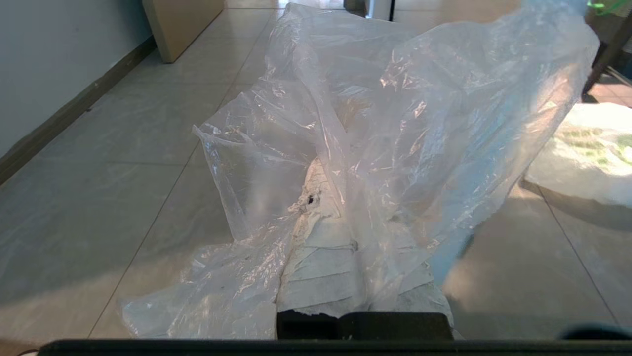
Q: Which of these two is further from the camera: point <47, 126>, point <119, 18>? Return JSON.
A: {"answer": "point <119, 18>"}
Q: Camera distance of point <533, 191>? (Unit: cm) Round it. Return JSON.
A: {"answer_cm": 103}
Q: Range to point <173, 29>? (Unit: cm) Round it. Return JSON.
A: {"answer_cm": 172}
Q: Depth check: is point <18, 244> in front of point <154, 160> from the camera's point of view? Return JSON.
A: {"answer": true}
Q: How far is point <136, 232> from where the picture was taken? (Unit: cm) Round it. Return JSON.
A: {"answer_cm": 92}
